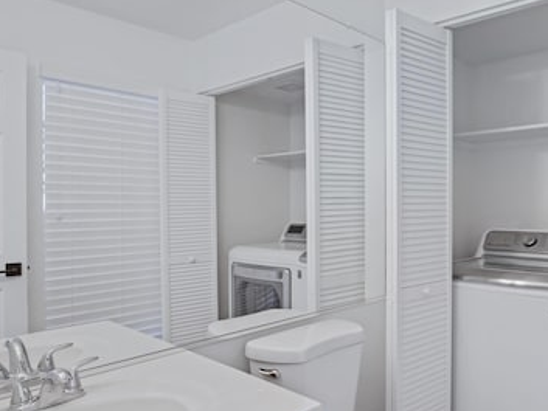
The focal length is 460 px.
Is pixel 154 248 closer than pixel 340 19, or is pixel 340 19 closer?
pixel 154 248

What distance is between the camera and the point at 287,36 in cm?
178

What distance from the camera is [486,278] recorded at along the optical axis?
199cm

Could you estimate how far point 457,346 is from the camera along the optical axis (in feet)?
6.83

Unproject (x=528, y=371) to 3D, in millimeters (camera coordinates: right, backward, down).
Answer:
(1087, -1832, 709)

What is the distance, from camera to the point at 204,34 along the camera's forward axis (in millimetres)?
1517

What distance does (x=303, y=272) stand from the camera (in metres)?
1.79

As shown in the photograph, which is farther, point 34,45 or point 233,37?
point 233,37

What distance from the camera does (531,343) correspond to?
1820 mm

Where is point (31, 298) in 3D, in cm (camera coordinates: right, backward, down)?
(-59, -122, 23)

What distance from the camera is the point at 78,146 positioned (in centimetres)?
128

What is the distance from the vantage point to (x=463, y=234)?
2743mm

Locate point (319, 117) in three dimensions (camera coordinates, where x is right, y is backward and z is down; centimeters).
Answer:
(19, -188, -36)

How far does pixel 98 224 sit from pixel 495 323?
65.1 inches

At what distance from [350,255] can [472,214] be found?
1245mm

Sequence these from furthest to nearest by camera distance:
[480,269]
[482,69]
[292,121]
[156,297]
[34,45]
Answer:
[482,69], [480,269], [292,121], [156,297], [34,45]

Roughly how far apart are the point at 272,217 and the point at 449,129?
3.15 ft

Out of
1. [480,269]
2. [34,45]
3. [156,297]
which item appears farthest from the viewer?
[480,269]

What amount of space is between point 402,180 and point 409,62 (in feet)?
1.62

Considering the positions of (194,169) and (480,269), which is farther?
(480,269)

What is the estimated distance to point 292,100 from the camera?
5.91 ft

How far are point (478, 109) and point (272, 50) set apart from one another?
1750mm

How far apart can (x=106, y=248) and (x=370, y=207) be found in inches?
45.2
